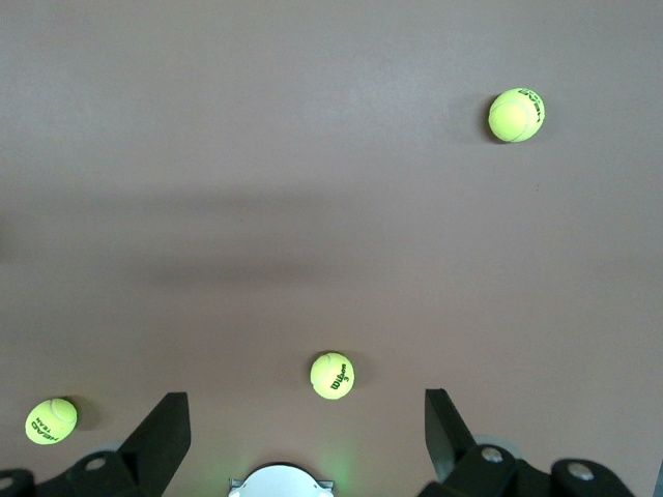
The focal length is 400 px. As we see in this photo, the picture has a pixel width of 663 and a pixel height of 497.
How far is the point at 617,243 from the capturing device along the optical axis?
0.599 metres

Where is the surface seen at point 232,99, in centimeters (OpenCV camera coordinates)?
(-13.8, -20.5, 54.5)

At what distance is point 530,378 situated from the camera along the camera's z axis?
66.2 centimetres

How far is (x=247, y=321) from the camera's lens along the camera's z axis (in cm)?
63.5

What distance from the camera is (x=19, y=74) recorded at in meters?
0.537

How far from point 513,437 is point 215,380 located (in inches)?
20.56

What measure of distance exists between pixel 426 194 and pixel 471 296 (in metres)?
0.179

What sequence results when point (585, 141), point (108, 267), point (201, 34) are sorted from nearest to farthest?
point (201, 34), point (585, 141), point (108, 267)

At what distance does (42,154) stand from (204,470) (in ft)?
1.914

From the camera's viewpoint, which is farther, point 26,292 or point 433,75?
point 26,292

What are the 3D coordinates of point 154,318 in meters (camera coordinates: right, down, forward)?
(-0.285, 0.109, 0.634)

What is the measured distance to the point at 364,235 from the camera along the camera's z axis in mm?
597

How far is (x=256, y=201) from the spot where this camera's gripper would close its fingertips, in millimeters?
451

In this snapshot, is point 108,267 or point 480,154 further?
point 108,267

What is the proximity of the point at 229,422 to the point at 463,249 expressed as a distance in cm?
48.7

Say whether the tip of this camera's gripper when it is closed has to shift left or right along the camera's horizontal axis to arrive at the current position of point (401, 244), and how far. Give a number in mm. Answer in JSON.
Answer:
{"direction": "right", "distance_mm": 112}

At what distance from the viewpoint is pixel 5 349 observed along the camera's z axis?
25.53 inches

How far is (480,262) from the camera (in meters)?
0.608

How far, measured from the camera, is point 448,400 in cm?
13.6

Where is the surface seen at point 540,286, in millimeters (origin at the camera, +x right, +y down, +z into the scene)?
(320, 56, 618)

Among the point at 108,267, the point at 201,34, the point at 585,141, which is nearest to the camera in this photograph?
the point at 201,34

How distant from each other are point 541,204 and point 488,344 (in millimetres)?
234

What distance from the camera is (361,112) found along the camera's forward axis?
1.803 ft

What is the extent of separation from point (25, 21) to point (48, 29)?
2.8cm

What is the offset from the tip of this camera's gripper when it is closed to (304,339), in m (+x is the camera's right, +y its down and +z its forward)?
(-0.037, 0.083, 0.479)

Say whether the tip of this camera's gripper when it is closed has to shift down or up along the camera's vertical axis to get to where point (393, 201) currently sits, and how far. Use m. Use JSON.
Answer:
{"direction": "up", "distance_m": 0.131}

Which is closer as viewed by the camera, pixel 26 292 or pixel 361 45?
pixel 361 45
